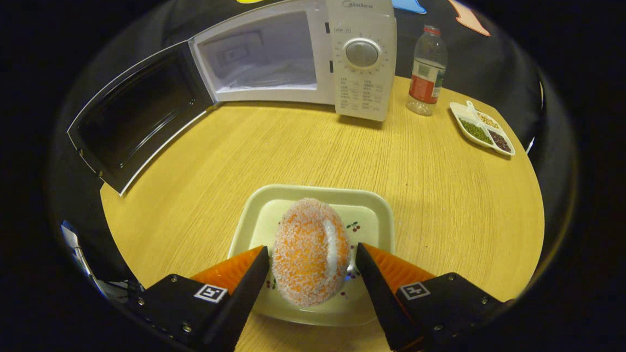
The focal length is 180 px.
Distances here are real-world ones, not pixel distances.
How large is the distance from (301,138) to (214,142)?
163mm

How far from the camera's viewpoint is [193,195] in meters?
0.21

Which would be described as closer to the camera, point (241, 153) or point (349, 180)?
point (349, 180)

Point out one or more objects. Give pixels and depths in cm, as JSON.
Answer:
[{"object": "crumb-coated food", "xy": [310, 252], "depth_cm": 11.7}]

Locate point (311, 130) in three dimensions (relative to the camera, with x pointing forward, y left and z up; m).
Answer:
(0.268, 0.002, 0.082)

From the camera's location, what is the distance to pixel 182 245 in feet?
0.54

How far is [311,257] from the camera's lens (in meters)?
0.11

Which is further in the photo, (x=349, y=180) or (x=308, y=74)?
(x=308, y=74)

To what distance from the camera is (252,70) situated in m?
0.37

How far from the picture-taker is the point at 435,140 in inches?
8.95

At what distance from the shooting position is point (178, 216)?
19.0cm

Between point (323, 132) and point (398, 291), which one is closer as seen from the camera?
point (398, 291)

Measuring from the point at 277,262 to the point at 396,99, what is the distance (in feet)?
1.28

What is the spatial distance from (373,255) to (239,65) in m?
0.54

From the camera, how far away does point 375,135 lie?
24.7 centimetres

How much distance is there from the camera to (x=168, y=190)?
0.729 feet

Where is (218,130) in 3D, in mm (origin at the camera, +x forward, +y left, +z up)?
(305, 188, 105)

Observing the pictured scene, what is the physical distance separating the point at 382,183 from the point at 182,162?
33.3 cm
